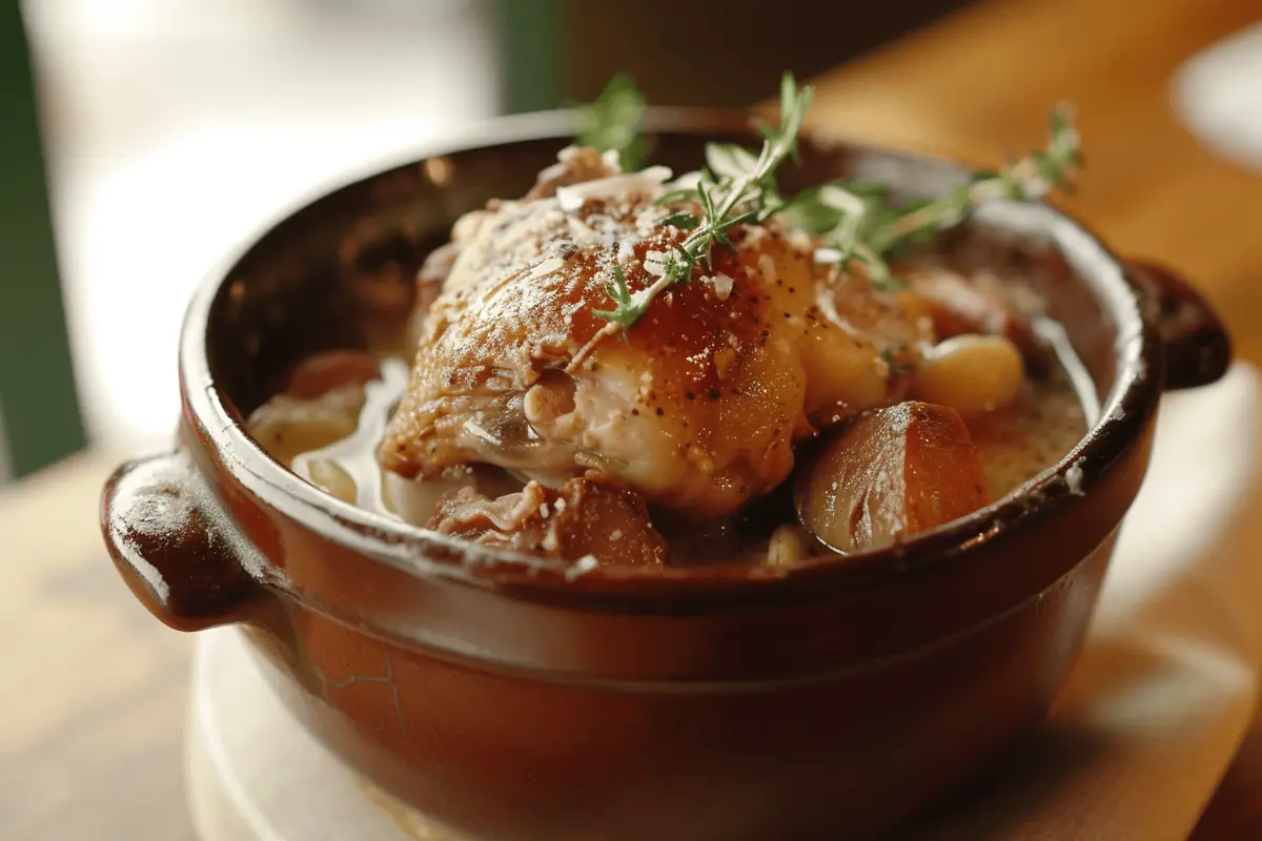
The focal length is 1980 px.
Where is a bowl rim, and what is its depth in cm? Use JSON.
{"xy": [725, 576], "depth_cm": 28.2}
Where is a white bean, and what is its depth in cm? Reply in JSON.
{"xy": [971, 374], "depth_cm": 37.0}
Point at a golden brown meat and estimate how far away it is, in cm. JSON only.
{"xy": [649, 377], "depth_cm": 31.3}
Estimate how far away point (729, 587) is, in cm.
28.2
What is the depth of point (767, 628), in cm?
28.5
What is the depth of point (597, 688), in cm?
29.2
